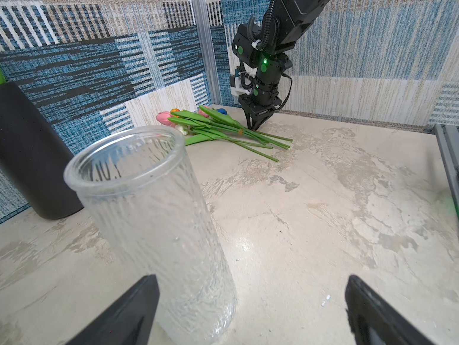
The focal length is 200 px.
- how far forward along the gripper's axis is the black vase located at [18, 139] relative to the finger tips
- 23.1 centimeters
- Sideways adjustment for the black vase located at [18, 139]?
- 34.5 centimeters left
